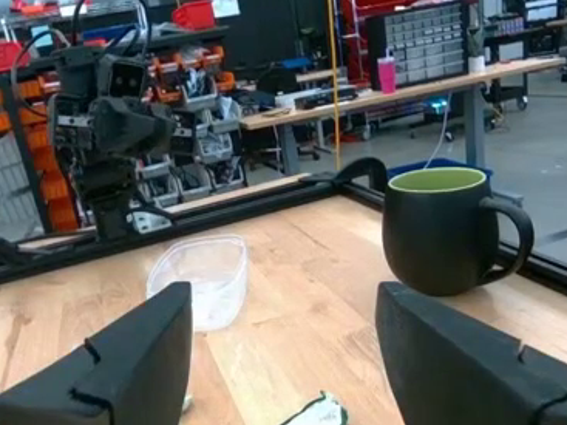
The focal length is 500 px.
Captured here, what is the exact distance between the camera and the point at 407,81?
103.94 inches

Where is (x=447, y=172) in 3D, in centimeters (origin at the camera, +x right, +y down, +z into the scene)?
(15.9, -3.9, 50.7)

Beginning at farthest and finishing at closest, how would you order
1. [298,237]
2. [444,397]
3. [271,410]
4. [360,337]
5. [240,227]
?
[240,227]
[298,237]
[360,337]
[271,410]
[444,397]

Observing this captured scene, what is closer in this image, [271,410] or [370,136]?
[271,410]

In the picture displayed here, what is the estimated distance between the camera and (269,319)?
0.48 metres

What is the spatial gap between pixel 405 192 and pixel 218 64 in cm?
195.9

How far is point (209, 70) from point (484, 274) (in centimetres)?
198.5

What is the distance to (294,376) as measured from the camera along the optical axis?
394mm

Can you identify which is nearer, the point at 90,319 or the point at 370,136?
the point at 90,319

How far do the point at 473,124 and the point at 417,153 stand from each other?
84.2cm

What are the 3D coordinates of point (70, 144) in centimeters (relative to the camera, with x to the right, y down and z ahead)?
(-24.7, -7.9, 55.6)

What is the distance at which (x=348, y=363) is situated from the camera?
0.40 meters

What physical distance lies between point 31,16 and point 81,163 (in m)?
2.52

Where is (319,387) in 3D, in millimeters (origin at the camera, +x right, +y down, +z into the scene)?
(26, 132, 378)

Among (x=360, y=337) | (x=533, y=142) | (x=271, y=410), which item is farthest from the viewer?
(x=533, y=142)

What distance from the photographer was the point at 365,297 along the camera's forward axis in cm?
50.0

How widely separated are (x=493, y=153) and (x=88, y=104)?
149.96 inches

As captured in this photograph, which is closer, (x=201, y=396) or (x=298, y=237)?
(x=201, y=396)

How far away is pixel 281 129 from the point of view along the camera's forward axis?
264.7 cm

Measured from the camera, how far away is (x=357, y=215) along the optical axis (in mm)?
724

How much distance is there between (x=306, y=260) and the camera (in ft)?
1.98

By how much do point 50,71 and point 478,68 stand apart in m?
2.20

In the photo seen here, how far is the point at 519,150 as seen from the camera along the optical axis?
389.0cm
